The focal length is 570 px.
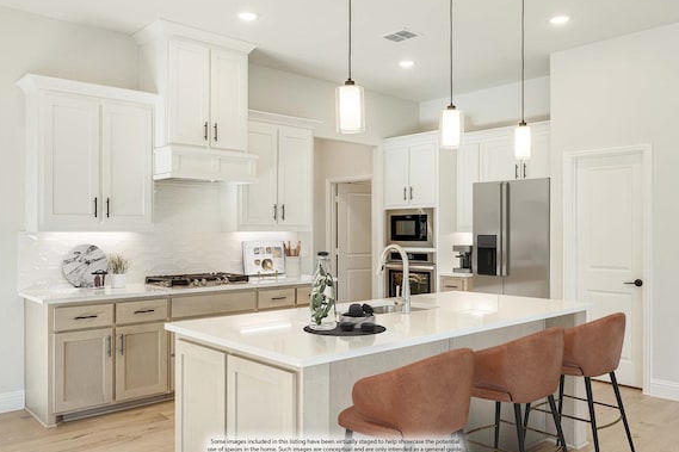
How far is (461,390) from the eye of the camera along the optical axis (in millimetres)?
2217

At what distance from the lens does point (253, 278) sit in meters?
5.31

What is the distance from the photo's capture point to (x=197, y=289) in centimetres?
449

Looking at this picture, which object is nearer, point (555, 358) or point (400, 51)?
point (555, 358)

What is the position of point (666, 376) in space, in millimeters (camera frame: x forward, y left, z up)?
(4582, -2615, -1202)

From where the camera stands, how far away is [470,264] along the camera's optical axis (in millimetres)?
6165

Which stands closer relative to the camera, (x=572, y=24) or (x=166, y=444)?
(x=166, y=444)

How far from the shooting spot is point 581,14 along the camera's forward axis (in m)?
4.29

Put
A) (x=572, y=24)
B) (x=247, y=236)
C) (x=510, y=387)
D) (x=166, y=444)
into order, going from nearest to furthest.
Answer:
(x=510, y=387)
(x=166, y=444)
(x=572, y=24)
(x=247, y=236)

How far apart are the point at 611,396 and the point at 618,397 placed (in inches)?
61.5

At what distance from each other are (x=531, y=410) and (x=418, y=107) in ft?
14.8

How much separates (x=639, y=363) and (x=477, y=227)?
77.6 inches

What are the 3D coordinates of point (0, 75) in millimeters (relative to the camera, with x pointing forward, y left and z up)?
(4097, 2462, 1092)

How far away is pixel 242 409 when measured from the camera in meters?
2.38

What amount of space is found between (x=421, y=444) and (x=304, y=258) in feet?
12.2

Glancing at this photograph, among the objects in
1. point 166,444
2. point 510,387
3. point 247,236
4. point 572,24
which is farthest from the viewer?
point 247,236

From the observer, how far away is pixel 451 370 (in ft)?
7.11

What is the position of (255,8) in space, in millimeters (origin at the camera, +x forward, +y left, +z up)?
(4148, 613, 1594)

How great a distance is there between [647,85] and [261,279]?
12.1 ft

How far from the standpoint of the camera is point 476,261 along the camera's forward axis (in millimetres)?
5942

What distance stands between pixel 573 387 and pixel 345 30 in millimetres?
3132

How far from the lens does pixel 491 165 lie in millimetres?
6040
